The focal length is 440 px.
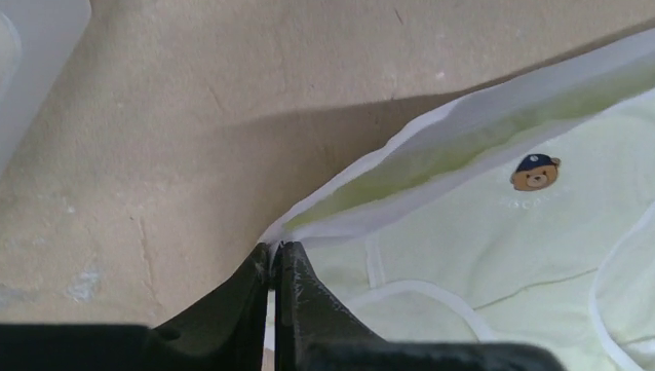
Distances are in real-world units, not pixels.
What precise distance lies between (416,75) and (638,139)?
11.5 centimetres

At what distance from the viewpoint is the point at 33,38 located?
0.138 m

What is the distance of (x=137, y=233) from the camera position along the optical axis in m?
0.182

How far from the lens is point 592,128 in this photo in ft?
0.654

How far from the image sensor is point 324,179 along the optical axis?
18.6cm

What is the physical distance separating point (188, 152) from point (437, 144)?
10.2 centimetres

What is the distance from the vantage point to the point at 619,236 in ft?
0.772

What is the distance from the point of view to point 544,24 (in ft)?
0.563

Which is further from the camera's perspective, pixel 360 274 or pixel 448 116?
pixel 360 274

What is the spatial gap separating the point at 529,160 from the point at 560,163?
17 millimetres

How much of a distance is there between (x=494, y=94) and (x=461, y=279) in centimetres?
9.7

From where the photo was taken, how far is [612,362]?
0.932 feet

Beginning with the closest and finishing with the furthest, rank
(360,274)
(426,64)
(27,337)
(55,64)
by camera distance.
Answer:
(27,337)
(55,64)
(426,64)
(360,274)

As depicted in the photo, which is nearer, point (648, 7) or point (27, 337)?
point (27, 337)

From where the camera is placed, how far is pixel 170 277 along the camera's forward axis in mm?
196

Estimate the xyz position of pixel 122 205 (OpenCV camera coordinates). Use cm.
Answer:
(-8.3, 0.8, 17.4)

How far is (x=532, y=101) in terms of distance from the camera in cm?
18.7

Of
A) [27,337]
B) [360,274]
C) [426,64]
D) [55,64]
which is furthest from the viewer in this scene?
[360,274]

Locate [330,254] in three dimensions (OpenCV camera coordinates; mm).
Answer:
(1, 32, 205)

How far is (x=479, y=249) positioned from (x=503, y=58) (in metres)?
0.094

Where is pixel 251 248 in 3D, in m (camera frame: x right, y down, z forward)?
(-0.034, 0.028, 0.196)

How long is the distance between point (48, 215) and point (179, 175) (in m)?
0.055

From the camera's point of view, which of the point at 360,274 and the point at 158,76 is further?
the point at 360,274
